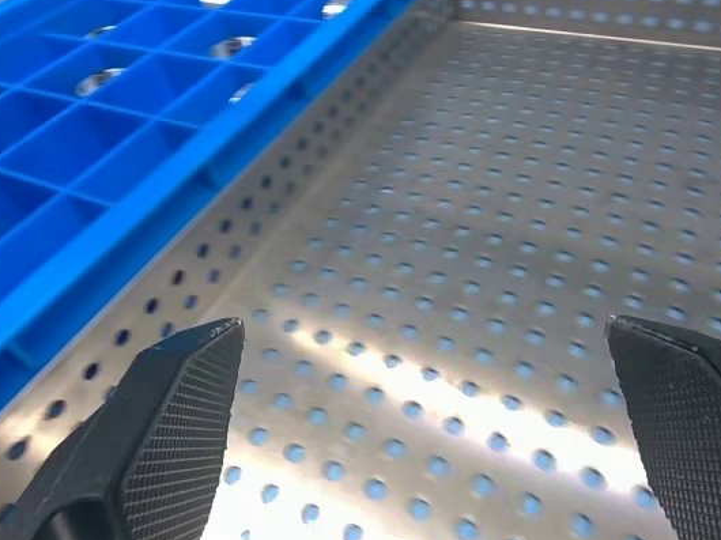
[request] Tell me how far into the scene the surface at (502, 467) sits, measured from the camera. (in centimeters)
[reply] I'd estimate 20 centimeters.
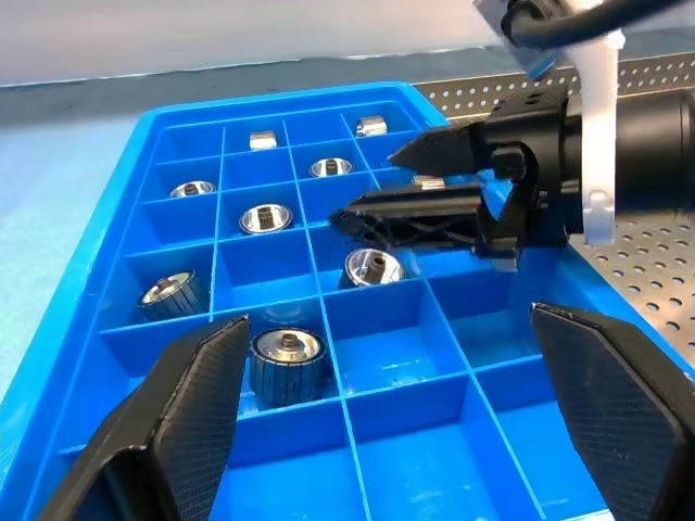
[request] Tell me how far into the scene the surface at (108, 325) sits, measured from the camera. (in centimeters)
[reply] I'd estimate 19 centimeters.
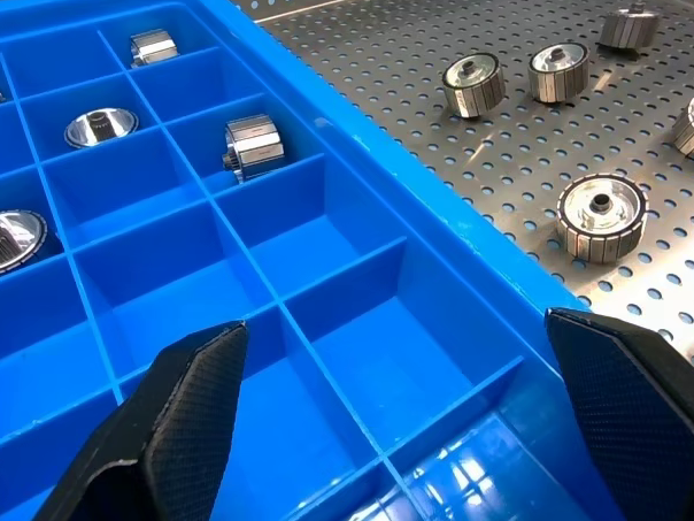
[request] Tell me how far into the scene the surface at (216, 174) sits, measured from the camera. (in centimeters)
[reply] I'd estimate 23 centimeters.
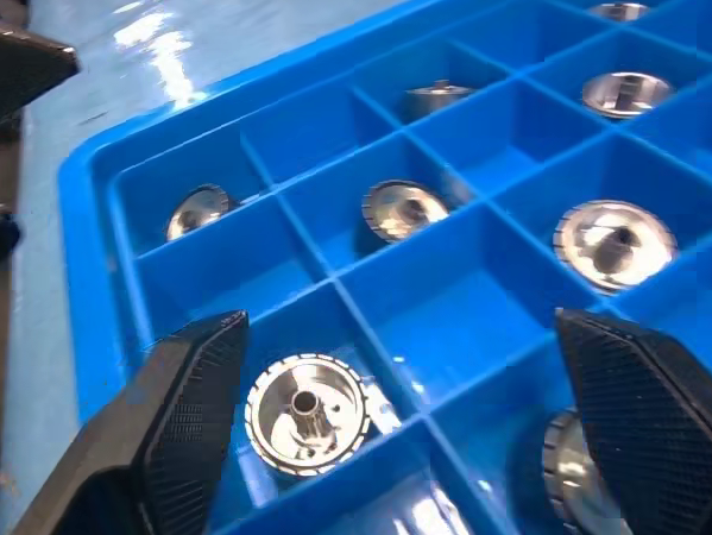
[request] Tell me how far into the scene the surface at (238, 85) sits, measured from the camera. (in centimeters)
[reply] I'd estimate 19 centimeters.
